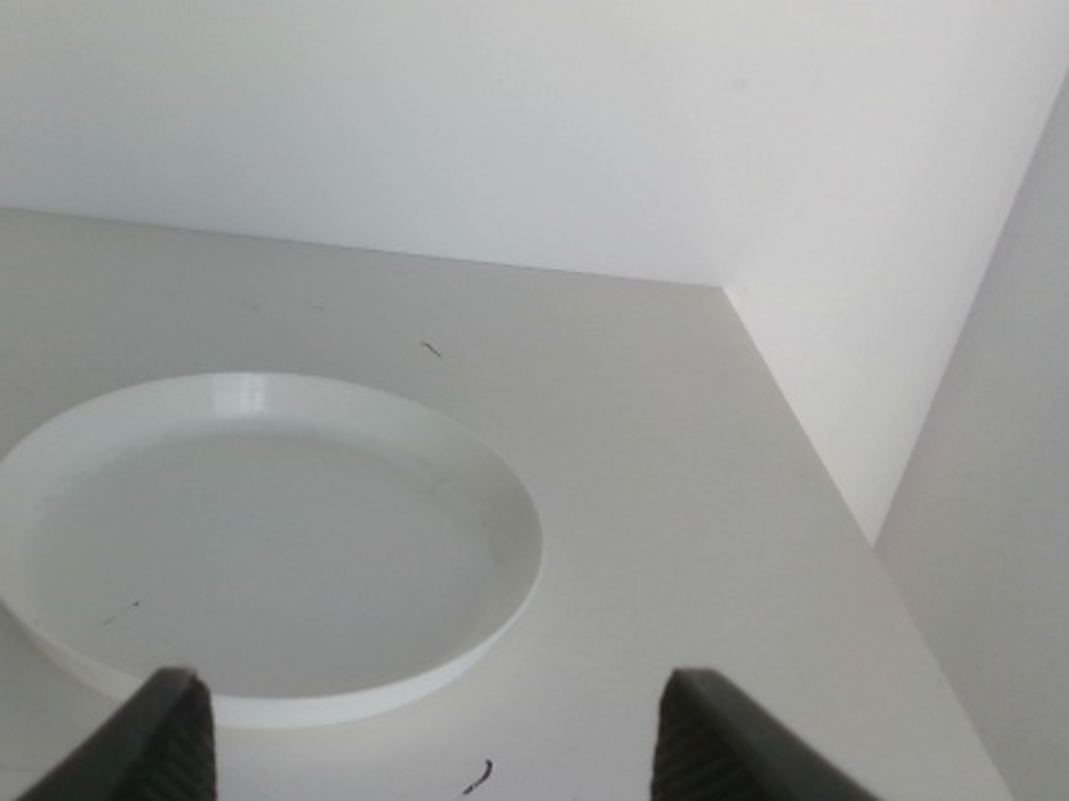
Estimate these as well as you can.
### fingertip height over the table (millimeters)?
The tips are 149 mm up.

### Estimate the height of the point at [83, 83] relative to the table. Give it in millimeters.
Its height is 74 mm.

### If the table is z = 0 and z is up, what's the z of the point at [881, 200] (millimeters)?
It's 61 mm up.

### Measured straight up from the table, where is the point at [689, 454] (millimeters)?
Its height is 0 mm.

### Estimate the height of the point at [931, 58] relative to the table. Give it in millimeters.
It's 137 mm up.

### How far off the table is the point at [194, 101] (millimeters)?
It's 71 mm up.

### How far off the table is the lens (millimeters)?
The camera is at 236 mm.

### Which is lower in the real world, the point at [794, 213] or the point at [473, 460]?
The point at [473, 460] is lower.

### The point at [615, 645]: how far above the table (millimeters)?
Its height is 0 mm.

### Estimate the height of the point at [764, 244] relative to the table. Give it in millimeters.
It's 29 mm up.

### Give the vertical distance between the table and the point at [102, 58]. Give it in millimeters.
It's 88 mm up.

